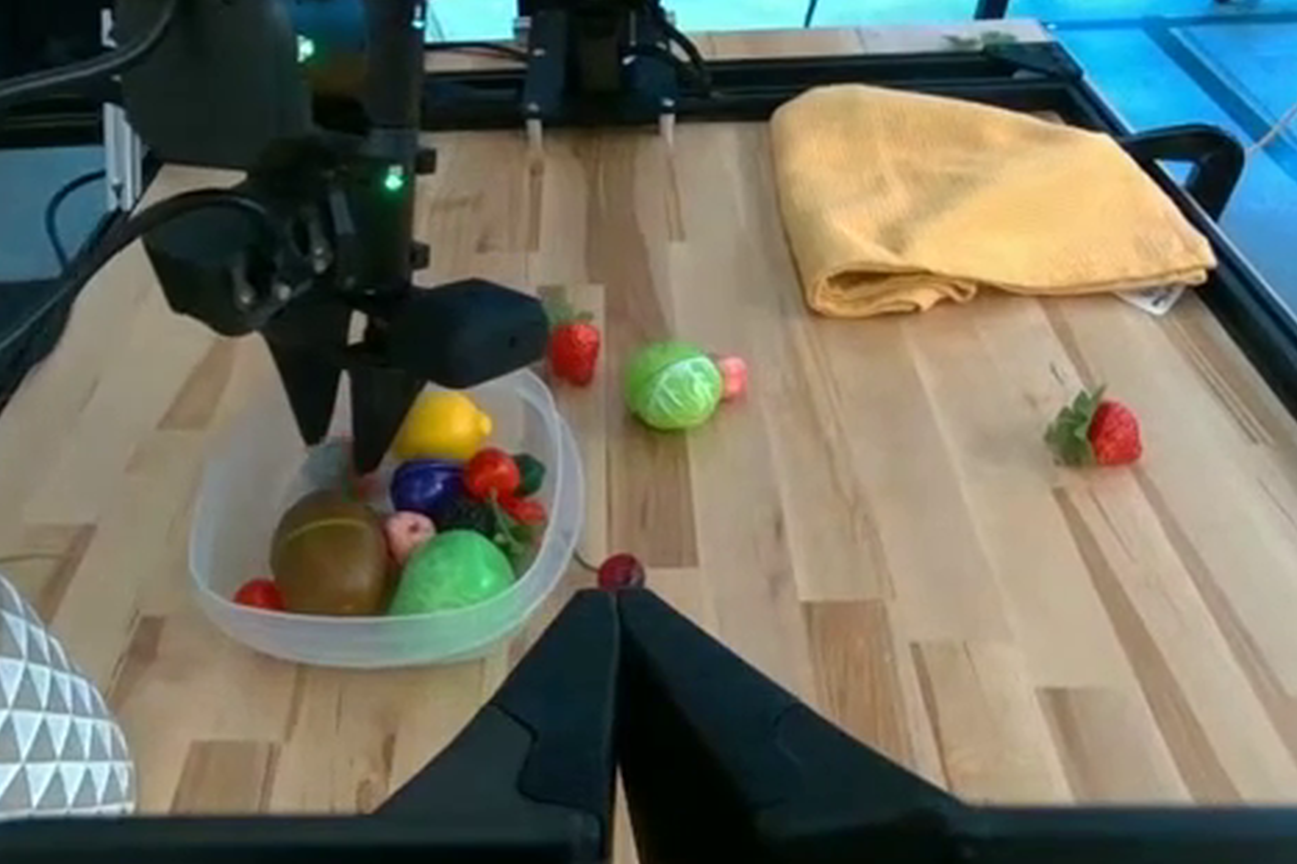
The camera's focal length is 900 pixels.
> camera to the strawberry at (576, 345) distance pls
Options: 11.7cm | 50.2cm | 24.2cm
50.2cm
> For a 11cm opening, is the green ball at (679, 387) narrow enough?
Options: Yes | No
Yes
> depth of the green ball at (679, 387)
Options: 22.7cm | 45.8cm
45.8cm
